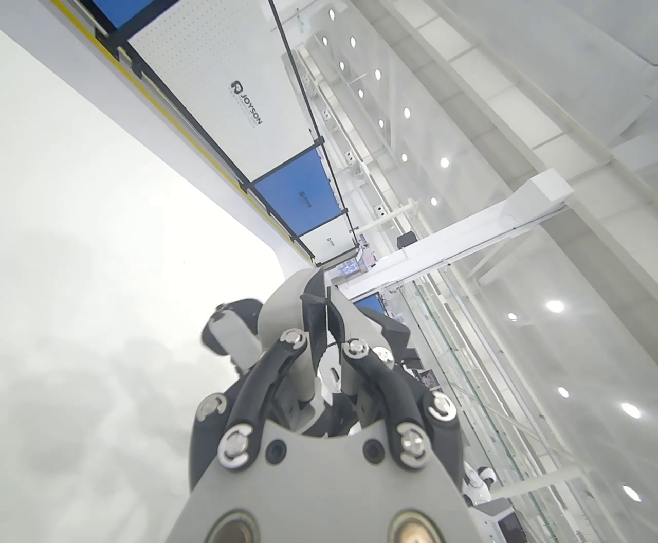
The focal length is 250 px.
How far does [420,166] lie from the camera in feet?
17.01

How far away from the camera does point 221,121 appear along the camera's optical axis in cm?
185.9

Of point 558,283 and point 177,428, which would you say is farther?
point 558,283

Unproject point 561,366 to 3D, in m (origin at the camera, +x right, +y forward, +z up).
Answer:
(3.981, 3.816, -1.337)

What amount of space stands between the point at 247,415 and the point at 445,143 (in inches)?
219.91

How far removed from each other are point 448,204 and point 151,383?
5.74 meters

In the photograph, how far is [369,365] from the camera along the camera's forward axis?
82mm

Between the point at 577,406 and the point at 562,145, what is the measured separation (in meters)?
4.11

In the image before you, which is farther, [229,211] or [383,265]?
[383,265]

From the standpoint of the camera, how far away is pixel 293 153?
230.6 centimetres

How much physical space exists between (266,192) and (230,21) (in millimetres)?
1397

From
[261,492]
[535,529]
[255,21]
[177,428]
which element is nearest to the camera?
[261,492]

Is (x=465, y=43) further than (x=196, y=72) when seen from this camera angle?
Yes

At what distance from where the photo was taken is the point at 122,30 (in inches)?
49.76

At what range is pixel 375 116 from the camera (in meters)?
5.98

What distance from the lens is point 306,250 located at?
399.0 cm

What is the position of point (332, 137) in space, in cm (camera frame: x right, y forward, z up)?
(19.2, 604.8, 393.6)

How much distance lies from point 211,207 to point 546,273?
191.01 inches

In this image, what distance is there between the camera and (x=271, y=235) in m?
2.82

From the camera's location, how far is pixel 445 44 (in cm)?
367.5

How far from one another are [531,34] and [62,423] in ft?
16.46

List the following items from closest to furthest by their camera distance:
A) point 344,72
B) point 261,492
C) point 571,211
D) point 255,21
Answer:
1. point 261,492
2. point 255,21
3. point 571,211
4. point 344,72

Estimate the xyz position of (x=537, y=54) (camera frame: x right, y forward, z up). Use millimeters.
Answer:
(2685, 2776, 2950)
